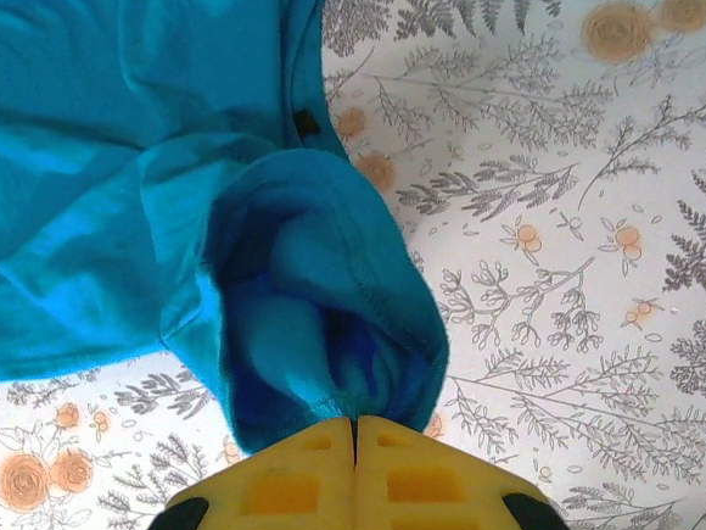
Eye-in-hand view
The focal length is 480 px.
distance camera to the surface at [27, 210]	0.336 m
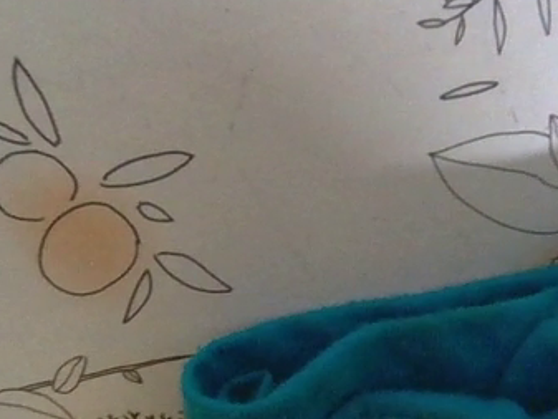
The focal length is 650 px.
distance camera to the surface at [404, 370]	0.081 m
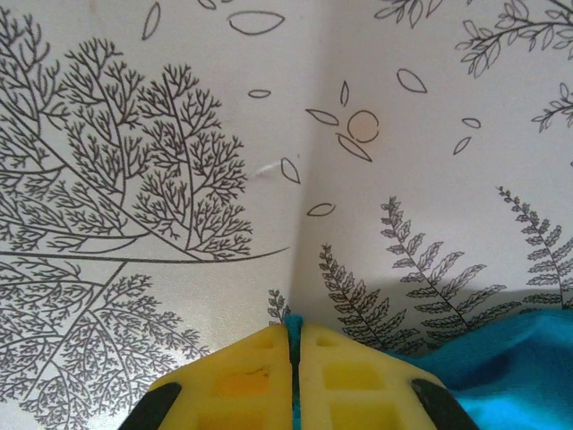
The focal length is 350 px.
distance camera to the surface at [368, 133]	0.080 m
